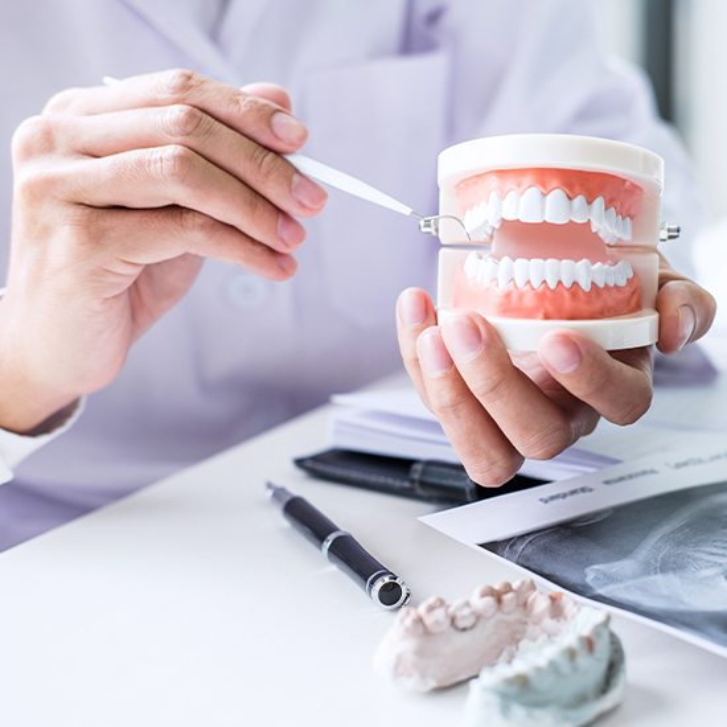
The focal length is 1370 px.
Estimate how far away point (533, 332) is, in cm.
42.4
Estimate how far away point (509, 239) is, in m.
0.466
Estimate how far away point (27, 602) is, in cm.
42.8
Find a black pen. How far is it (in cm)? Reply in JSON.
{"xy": [341, 549], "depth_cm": 44.2}
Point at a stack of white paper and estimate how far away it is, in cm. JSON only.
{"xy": [427, 436], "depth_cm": 51.9}
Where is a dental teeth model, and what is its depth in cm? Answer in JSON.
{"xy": [551, 238], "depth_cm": 46.5}
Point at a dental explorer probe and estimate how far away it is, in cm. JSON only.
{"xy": [354, 187], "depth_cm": 47.5}
